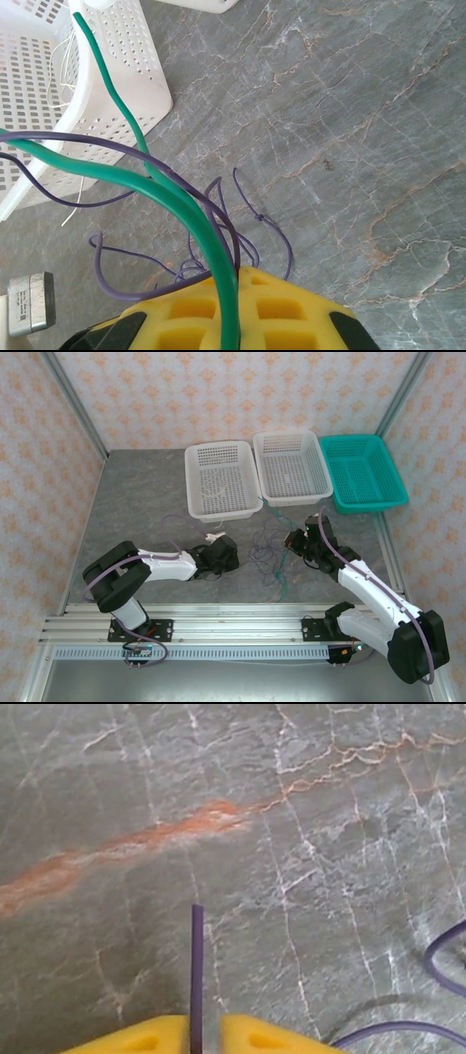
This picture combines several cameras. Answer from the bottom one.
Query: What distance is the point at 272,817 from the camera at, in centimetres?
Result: It's 10.6 cm away.
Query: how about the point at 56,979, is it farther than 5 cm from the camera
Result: yes
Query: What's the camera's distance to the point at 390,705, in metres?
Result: It's about 0.121 m away.
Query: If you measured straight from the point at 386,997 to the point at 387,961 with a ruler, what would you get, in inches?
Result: I get 0.3 in.
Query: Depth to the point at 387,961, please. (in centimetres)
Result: 12.8 cm.
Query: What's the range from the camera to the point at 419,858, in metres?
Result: Its depth is about 0.131 m.
